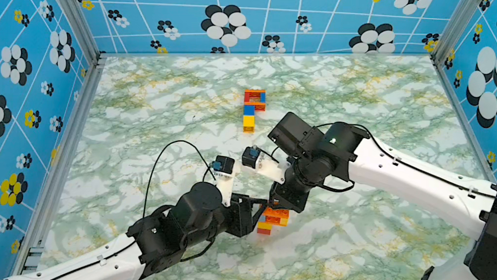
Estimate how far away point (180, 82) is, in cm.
116.0
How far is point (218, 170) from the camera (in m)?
0.70
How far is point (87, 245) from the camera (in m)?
0.84
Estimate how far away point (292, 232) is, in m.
0.86
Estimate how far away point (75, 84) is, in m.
1.16
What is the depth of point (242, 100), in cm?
108.5
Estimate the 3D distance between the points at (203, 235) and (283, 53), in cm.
76.6
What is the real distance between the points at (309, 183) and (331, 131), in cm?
12.8
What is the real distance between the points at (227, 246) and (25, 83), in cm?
63.8
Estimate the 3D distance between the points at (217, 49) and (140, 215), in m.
0.60
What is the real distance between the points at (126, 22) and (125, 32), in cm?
4.1
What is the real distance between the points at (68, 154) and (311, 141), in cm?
73.9
